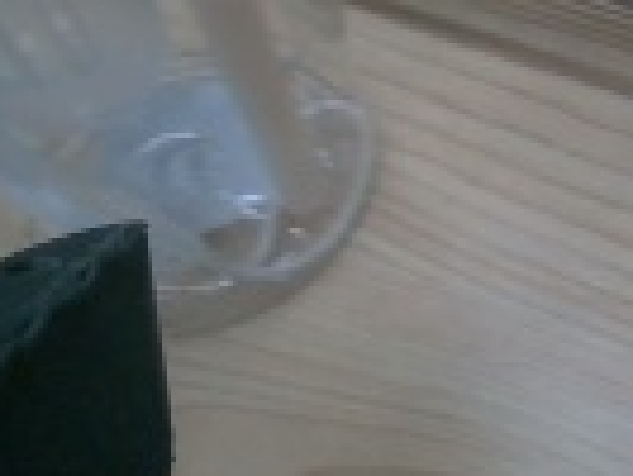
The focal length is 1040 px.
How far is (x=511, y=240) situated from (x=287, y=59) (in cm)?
5.7

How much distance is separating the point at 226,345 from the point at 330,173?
3.7cm

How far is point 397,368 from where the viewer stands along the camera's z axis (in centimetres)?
18.7

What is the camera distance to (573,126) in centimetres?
20.7

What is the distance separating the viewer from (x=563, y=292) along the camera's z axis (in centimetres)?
18.7

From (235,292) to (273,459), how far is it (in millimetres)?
32

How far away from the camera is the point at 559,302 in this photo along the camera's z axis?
0.612ft

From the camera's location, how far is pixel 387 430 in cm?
18.1

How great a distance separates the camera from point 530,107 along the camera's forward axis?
212 millimetres

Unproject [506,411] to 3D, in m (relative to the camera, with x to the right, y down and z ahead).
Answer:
(0.033, 0.030, 0.178)

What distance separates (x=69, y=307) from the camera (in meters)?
0.080

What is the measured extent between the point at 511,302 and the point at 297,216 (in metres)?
0.043

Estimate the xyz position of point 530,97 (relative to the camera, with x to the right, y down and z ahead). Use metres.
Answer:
(0.045, -0.029, 0.213)

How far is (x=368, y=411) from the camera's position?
0.603 ft

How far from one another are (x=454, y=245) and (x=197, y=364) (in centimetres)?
5.1

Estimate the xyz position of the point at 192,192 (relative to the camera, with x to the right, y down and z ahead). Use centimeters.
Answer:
(-2.1, -0.8, 19.5)

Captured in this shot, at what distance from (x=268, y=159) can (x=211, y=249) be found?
0.96 inches

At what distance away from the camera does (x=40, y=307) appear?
0.258 ft
